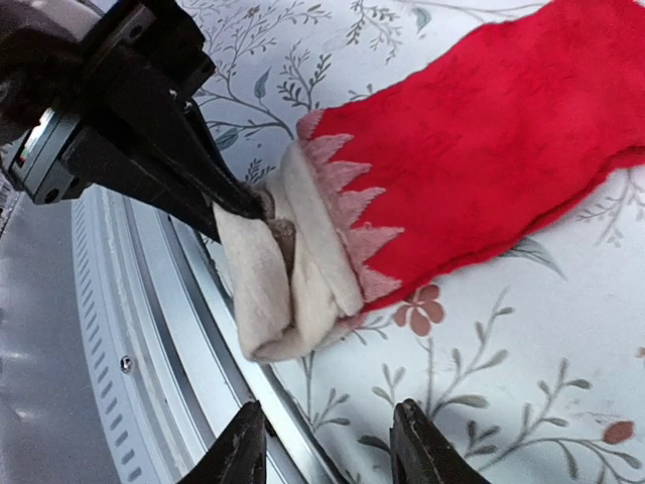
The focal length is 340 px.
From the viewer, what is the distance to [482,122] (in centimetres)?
10.5

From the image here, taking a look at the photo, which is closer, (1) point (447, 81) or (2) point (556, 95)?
(2) point (556, 95)

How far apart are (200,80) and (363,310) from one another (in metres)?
0.131

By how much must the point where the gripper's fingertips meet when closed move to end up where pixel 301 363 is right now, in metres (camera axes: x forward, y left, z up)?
(0.027, 0.010, 0.007)

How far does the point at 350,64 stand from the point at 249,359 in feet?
0.496

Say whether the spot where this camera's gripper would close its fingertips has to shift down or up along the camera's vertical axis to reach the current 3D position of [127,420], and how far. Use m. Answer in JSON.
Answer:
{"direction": "down", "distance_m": 0.047}

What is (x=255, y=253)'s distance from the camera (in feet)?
0.374

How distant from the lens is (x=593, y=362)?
0.248 feet

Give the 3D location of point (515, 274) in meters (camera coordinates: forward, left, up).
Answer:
(0.097, -0.060, -0.011)

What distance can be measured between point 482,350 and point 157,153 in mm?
127

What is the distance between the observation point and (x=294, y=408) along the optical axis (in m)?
0.115

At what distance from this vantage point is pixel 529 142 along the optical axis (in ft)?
0.314

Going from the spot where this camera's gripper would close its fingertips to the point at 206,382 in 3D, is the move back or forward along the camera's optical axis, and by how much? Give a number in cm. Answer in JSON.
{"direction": "forward", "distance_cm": 4.3}

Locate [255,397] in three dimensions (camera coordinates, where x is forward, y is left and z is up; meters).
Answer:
(0.124, 0.027, -0.062)

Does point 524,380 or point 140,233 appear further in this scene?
point 140,233

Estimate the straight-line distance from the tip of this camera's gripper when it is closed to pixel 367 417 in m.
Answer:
0.017

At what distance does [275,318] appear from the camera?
10.6 centimetres

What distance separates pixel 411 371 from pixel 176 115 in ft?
0.382

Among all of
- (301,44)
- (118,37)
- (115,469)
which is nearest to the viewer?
(118,37)

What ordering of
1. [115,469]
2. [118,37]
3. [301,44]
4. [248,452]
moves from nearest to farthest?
[248,452], [118,37], [115,469], [301,44]

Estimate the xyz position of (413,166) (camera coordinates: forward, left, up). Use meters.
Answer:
(0.112, -0.030, 0.025)

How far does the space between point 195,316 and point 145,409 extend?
61 millimetres

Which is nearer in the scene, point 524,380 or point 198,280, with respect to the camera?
point 524,380

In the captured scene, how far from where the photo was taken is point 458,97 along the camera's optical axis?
11.2cm

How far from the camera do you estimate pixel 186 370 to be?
144 millimetres

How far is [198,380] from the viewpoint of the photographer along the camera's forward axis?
13.9cm

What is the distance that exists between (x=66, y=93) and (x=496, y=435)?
184mm
